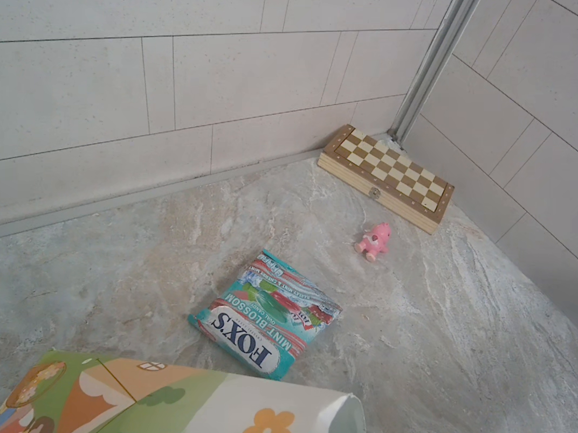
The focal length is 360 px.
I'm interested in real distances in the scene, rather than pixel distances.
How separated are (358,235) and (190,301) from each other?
29.4 cm

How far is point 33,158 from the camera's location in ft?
1.499

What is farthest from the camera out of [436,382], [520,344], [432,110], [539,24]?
[432,110]

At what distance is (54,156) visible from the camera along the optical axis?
0.472 metres

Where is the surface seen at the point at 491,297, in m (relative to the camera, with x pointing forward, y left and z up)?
(0.580, -0.336, -0.128)

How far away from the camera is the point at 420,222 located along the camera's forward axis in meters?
0.646

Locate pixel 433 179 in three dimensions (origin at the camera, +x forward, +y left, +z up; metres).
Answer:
(0.704, -0.280, 0.063)

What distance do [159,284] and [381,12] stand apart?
0.531m

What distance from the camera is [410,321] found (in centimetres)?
50.9

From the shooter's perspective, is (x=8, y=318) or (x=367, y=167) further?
(x=367, y=167)

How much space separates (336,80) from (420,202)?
252 millimetres

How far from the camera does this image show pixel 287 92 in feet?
2.053

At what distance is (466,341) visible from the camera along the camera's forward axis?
0.509m

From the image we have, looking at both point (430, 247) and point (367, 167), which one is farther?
point (367, 167)

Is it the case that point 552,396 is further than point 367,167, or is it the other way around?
point 367,167

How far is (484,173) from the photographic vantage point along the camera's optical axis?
732 mm

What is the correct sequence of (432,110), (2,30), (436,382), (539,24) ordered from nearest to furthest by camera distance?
(2,30), (436,382), (539,24), (432,110)

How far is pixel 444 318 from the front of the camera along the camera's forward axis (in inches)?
20.79

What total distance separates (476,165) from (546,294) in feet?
0.895

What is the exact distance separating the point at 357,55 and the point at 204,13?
0.968 feet

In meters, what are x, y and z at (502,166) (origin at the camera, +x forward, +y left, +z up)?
(0.701, -0.411, 0.086)

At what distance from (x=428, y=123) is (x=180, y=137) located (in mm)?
535

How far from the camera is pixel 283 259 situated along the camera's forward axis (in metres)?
0.530
